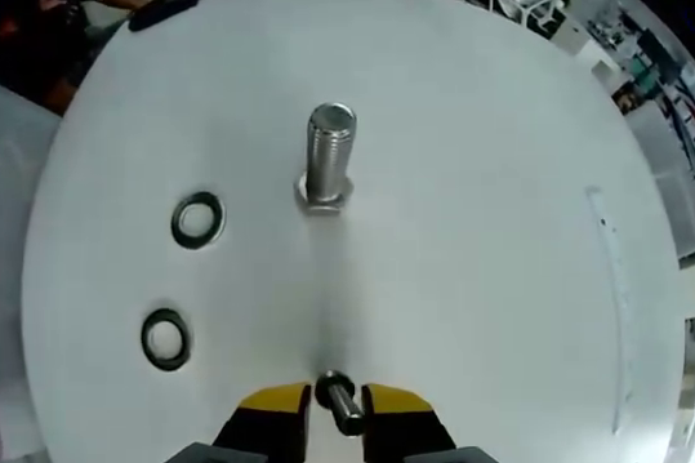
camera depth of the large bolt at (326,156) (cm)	11
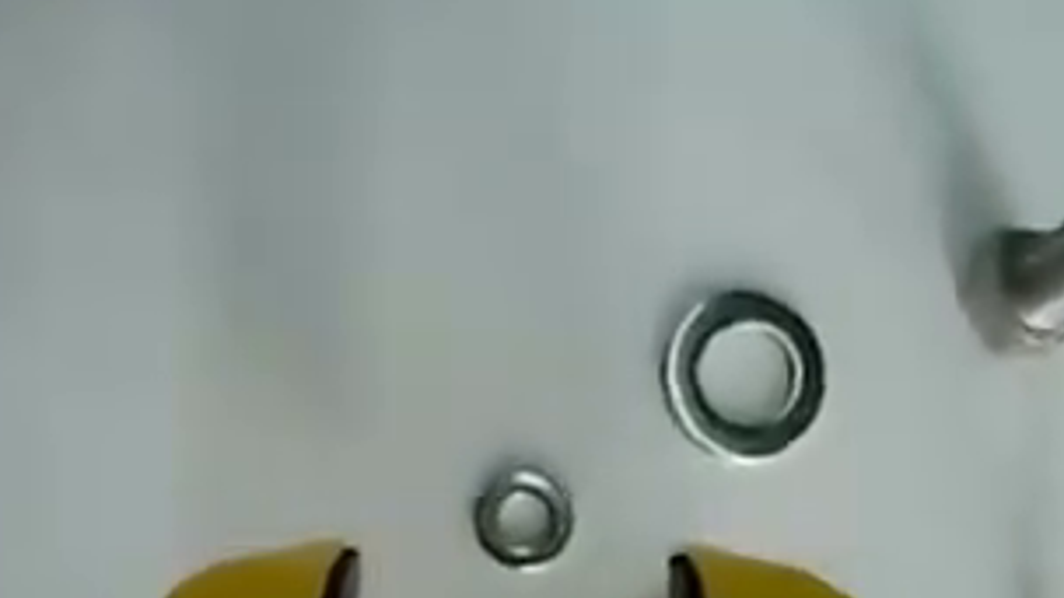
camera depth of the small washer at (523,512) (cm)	14
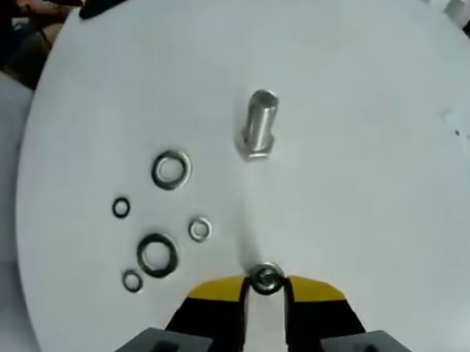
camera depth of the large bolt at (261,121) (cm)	16
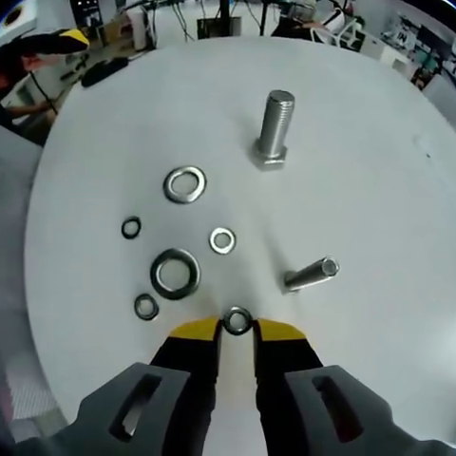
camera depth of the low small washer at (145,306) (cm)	12
